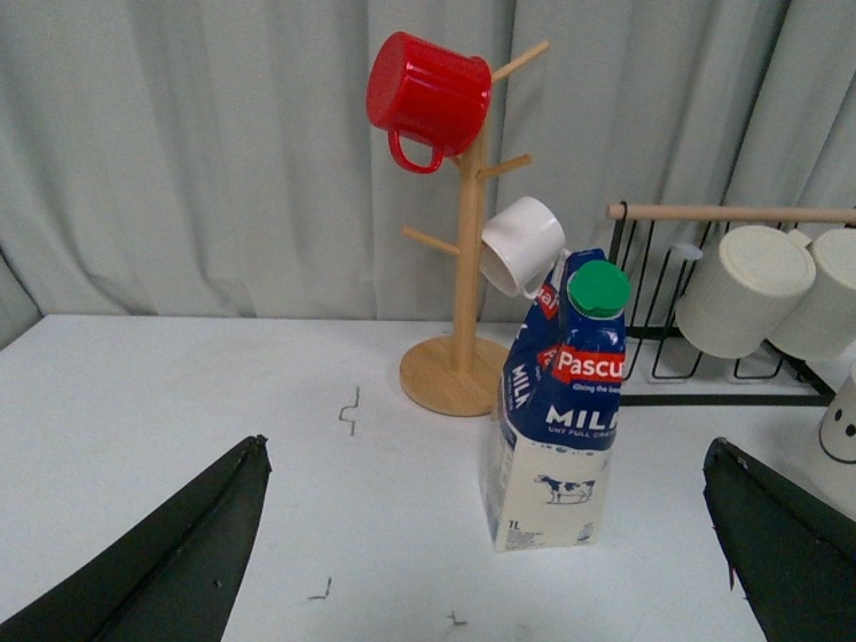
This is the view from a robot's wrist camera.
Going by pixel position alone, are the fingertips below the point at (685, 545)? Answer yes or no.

no

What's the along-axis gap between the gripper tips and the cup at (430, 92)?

311 mm

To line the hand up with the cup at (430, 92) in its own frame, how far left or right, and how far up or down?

left: 7 mm; up: 28 mm

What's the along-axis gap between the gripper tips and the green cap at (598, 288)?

174 mm

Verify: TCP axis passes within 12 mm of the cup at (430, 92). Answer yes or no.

no

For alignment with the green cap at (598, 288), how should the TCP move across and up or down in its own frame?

right: 80 mm; down: 51 mm

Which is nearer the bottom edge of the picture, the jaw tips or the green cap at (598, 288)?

the jaw tips

